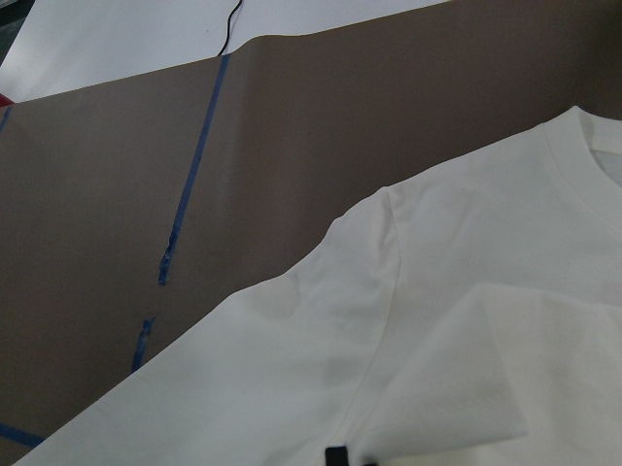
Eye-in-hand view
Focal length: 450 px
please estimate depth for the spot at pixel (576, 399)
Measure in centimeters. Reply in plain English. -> The estimated depth of the spot at pixel (576, 399) from the camera is 23 cm.
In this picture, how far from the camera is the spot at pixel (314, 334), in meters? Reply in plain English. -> Seen from the camera, the spot at pixel (314, 334) lies at a depth of 0.31 m.
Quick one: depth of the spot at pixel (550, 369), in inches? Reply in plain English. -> The estimated depth of the spot at pixel (550, 369) from the camera is 9 in.
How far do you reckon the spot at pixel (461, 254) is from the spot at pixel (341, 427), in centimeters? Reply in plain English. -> As the crow flies, the spot at pixel (461, 254) to the spot at pixel (341, 427) is 13 cm.
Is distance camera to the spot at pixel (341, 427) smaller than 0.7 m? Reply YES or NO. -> YES.
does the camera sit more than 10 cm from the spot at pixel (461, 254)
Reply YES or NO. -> YES.
